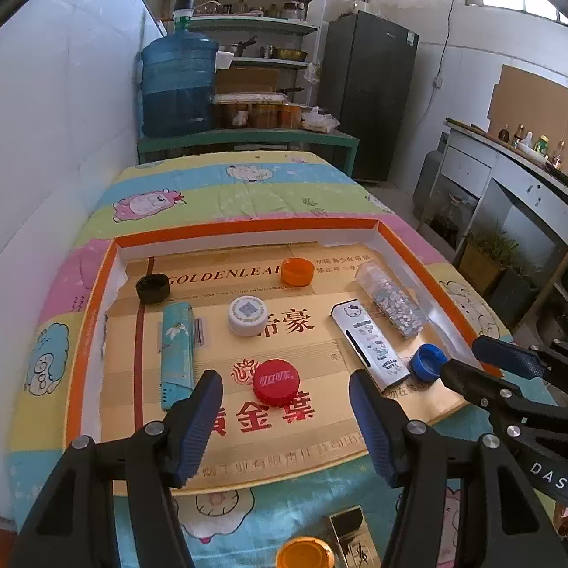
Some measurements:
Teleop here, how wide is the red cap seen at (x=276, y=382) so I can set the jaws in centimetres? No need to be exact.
3 cm
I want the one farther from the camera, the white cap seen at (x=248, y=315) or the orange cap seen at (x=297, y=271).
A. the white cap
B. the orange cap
B. the orange cap
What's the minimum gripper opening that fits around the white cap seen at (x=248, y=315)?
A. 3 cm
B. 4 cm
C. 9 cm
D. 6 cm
A. 3 cm
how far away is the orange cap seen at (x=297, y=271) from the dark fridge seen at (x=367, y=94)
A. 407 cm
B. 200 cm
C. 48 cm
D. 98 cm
B. 200 cm
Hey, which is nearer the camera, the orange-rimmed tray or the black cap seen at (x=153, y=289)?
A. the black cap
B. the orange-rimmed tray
A. the black cap
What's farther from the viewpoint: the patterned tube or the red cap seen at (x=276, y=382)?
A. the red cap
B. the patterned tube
B. the patterned tube
